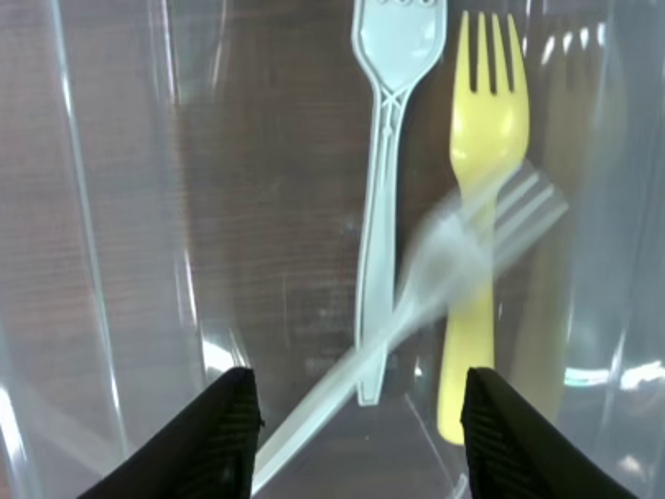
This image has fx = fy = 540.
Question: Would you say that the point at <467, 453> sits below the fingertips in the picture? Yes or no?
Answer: Yes.

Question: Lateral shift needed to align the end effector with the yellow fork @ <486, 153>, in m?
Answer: Just about 0.039 m right.

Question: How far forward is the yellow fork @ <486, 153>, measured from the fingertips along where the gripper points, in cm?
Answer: About 9.0 cm, forward only.

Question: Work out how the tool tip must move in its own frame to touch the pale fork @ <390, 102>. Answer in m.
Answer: Go 0.008 m right, 0.026 m up and 0.097 m forward.

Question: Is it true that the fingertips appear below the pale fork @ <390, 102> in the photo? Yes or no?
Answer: Yes.

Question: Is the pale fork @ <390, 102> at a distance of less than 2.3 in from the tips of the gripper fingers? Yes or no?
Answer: no

